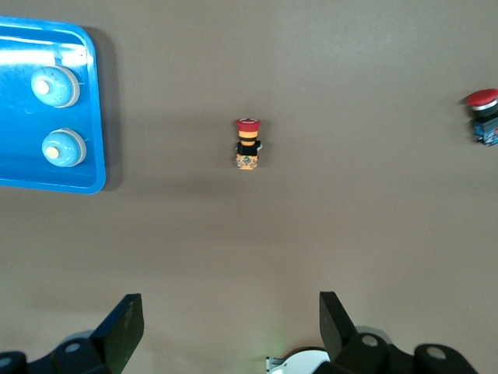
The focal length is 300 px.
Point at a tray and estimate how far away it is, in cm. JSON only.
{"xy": [33, 44], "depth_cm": 46.5}
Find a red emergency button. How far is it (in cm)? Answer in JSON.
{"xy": [481, 100], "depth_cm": 42.9}
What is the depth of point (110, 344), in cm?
11.5
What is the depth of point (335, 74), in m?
0.454
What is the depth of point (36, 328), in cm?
67.6
